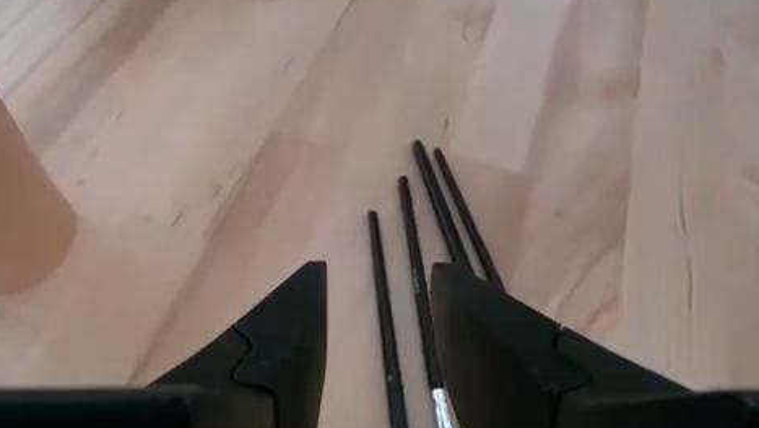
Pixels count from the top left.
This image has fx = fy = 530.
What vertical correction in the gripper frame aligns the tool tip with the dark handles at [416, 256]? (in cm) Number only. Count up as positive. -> -5.3
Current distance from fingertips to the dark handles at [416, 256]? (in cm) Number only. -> 13.8
